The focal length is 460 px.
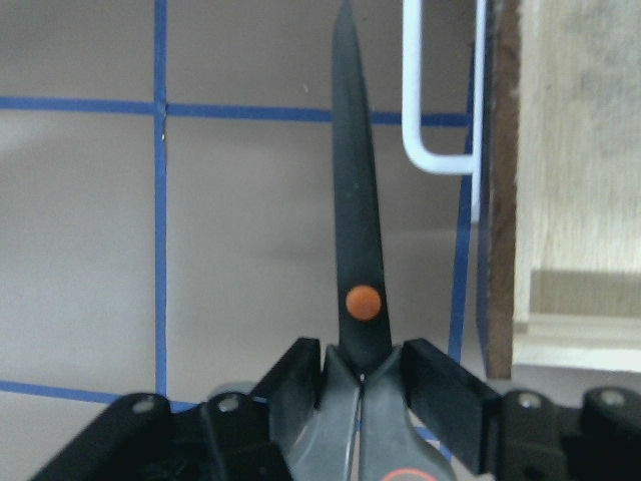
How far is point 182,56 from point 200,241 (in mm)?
145

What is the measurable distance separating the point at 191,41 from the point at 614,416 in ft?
1.20

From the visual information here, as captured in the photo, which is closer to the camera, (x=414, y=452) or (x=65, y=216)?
(x=414, y=452)

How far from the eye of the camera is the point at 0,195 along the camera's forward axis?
39.1 centimetres

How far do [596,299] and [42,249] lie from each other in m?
0.41

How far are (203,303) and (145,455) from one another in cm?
28.3

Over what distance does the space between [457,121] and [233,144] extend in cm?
17.0

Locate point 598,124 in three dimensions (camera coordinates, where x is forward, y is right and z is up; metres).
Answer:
(0.249, 0.147, 0.062)

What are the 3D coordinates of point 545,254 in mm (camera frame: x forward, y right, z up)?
(257, 122, -8)

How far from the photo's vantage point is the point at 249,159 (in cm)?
36.0

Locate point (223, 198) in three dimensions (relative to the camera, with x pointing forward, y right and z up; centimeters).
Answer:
(36.4, -7.9, 3.2)

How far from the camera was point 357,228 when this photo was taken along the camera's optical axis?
0.476ft

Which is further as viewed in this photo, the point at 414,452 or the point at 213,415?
the point at 414,452

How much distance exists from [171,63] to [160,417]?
0.33m

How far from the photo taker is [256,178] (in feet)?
1.18

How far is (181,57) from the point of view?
364 millimetres

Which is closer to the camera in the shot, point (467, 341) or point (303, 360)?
point (303, 360)

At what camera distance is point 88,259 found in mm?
382

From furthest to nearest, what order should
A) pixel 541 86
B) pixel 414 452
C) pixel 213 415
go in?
pixel 541 86, pixel 414 452, pixel 213 415

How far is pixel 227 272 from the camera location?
367 mm

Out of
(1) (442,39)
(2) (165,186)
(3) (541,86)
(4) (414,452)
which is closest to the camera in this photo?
(4) (414,452)

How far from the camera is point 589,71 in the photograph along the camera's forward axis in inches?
9.69

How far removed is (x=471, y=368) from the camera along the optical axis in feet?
1.14
